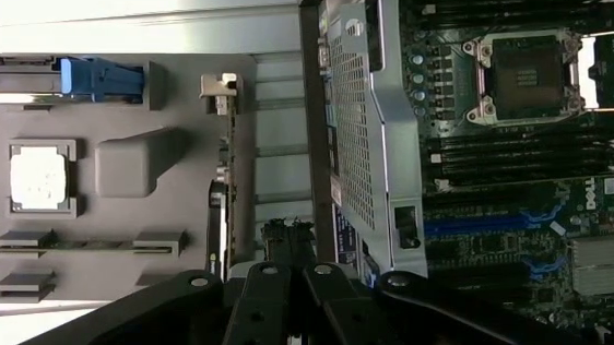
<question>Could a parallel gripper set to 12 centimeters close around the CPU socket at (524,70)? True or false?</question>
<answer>true</answer>
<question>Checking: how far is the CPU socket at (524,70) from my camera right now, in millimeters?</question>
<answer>around 345 millimeters</answer>
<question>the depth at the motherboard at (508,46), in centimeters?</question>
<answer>around 34.5 centimeters</answer>
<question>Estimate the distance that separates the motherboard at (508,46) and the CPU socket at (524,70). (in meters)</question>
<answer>around 0.024 meters</answer>
